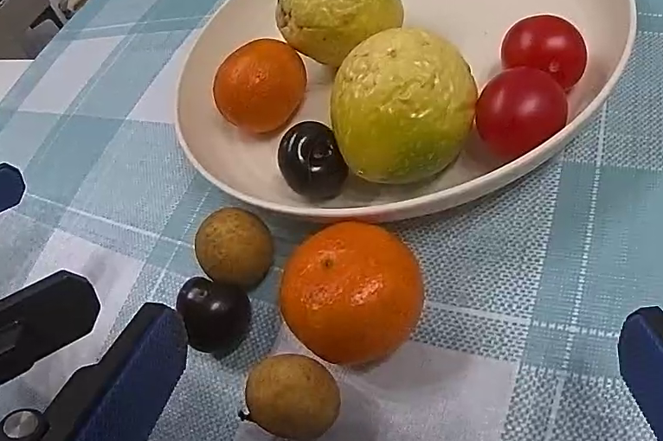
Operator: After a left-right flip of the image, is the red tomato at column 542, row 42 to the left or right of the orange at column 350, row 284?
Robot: left
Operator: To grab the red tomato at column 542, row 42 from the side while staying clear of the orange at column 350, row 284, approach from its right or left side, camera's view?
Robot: right
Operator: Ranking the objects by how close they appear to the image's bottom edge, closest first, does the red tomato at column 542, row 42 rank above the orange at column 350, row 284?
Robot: no
